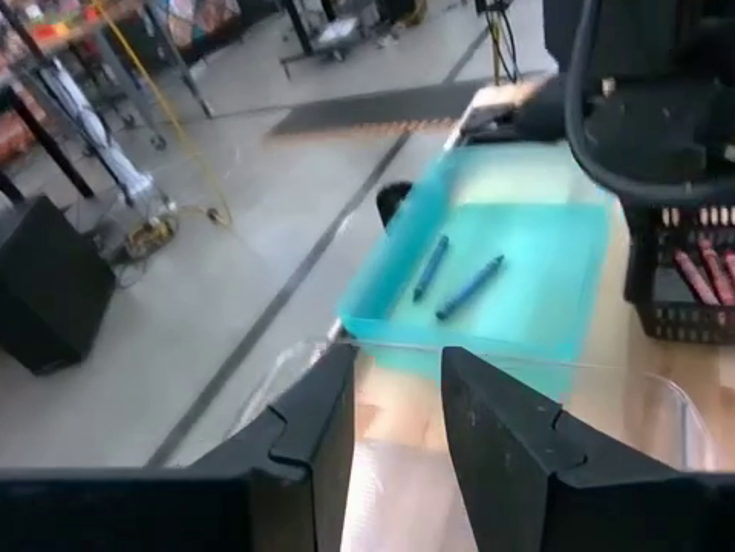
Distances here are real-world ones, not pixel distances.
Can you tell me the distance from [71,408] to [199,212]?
1.327m

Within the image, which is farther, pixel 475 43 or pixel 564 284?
pixel 475 43

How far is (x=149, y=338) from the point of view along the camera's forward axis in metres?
2.082

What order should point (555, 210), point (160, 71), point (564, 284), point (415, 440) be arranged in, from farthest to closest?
point (160, 71), point (555, 210), point (564, 284), point (415, 440)

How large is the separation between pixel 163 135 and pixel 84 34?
3.316ft

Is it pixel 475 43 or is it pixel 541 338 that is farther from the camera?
pixel 475 43

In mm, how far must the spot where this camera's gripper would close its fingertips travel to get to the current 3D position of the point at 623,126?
187

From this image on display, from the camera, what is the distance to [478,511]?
3.31 inches

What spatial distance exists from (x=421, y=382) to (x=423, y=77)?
3.166 meters

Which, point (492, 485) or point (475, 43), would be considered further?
point (475, 43)

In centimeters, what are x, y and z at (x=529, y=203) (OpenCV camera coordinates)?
(17.2, -7.7, 53.3)

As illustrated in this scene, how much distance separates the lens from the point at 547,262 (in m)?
0.459

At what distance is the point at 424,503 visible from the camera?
0.333 m

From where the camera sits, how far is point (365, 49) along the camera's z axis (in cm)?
404.6

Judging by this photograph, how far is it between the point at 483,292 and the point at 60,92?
10.741 feet

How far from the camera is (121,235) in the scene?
2931 mm

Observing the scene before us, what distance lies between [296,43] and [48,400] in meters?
3.996

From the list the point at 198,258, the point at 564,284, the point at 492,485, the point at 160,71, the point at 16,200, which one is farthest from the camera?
the point at 160,71

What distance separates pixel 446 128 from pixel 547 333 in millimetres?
2372

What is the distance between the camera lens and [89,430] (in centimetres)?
177.4

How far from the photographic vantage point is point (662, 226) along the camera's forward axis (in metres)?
0.435

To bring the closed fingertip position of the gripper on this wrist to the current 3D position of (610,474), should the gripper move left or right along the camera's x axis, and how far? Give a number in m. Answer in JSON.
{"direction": "right", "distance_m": 0.021}

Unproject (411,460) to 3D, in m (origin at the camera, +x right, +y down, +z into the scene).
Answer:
(0.032, 0.134, 0.360)

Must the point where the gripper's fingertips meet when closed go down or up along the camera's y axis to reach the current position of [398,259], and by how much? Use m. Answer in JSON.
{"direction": "up", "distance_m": 0.036}

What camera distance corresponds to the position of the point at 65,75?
2881 mm

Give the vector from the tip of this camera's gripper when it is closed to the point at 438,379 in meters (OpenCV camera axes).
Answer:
(0.051, 0.064, 0.296)

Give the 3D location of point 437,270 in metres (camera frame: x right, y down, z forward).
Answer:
(0.070, -0.005, 0.501)
